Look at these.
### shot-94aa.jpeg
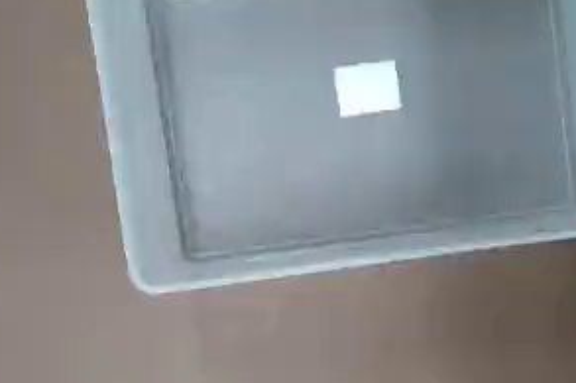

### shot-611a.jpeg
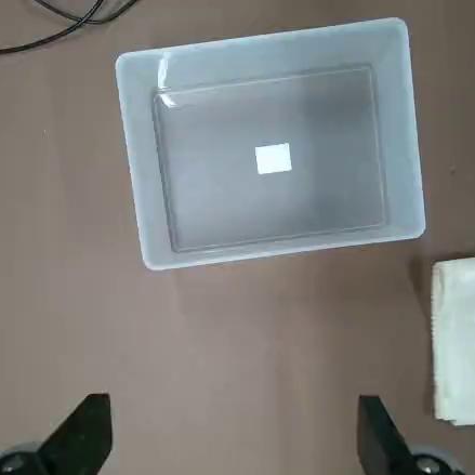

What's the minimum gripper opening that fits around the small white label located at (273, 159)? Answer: I'd estimate 4.5 centimetres.
